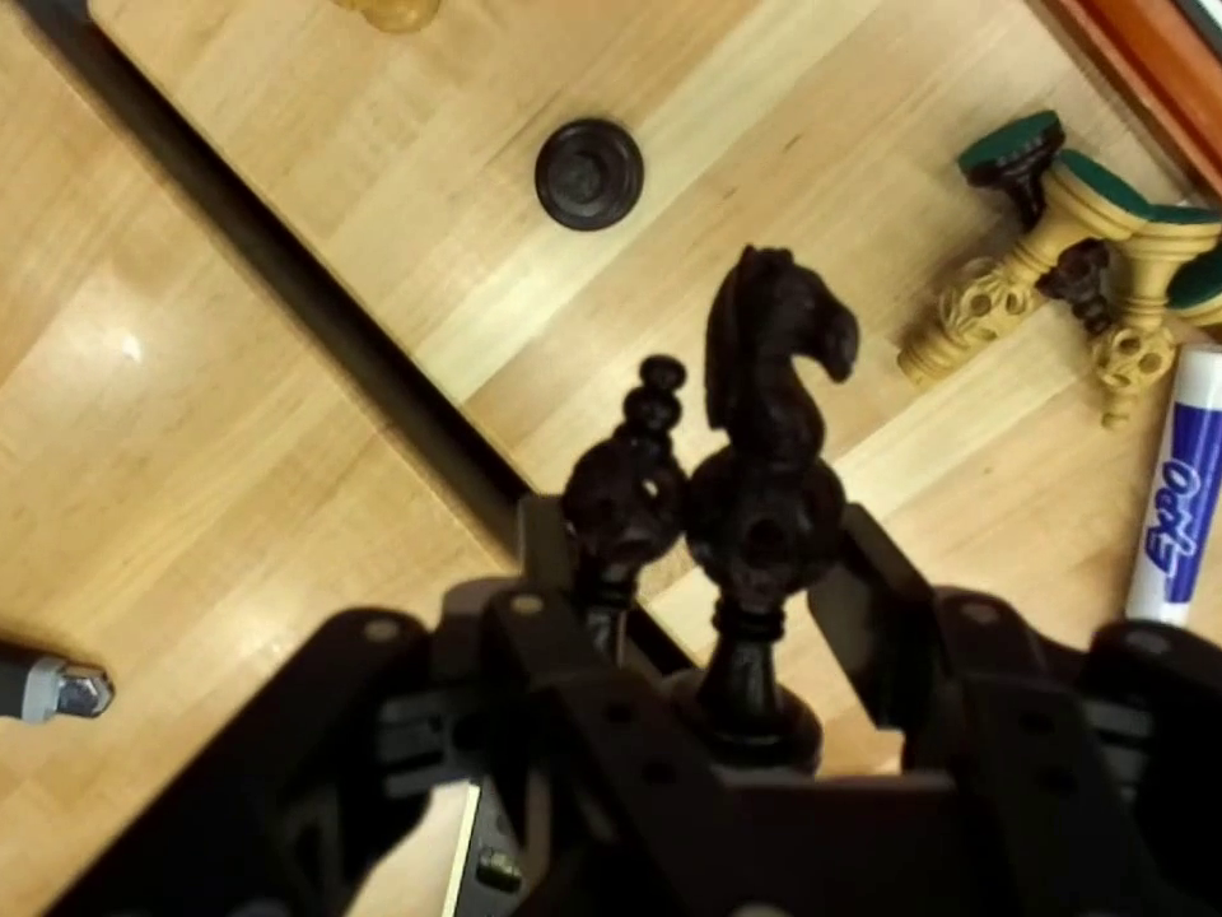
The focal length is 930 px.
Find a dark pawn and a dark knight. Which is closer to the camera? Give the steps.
Dark pawn: at (589, 175), depth ≈ 30.8 cm
Dark knight: at (770, 516), depth ≈ 14.1 cm
Comparison: 14.1 < 30.8
Closer to the camera: dark knight
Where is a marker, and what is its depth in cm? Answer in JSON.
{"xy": [1192, 489], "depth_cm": 28.9}
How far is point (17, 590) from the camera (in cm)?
43.5
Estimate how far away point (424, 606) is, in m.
0.389
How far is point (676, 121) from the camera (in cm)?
31.0
